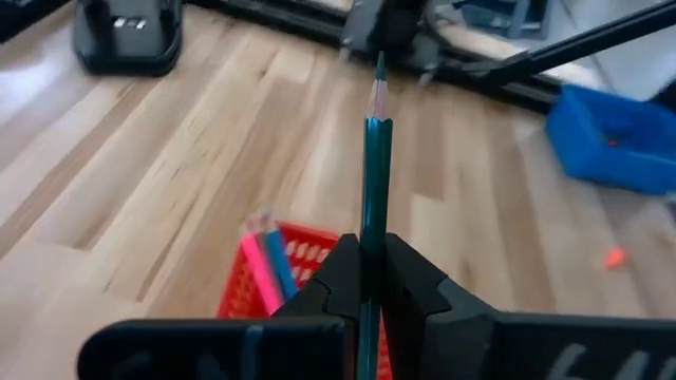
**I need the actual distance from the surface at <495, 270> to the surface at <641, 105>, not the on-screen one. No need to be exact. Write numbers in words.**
three hundred fifteen millimetres

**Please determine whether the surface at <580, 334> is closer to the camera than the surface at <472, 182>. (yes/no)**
yes

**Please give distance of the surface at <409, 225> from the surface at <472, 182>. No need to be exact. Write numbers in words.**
ninety-eight millimetres

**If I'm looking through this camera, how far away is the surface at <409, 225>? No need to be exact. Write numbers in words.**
two hundred ninety-nine millimetres

